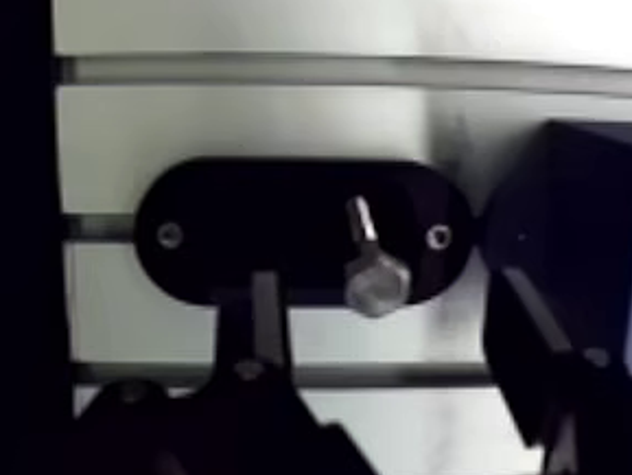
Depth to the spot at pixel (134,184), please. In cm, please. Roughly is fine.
about 26 cm
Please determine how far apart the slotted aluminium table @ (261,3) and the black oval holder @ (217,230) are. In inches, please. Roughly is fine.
about 3 in
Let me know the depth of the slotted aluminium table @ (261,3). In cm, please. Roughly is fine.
about 25 cm
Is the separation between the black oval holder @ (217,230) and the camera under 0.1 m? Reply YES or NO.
NO
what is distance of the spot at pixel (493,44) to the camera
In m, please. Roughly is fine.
about 0.26 m
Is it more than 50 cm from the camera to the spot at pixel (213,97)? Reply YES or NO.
NO
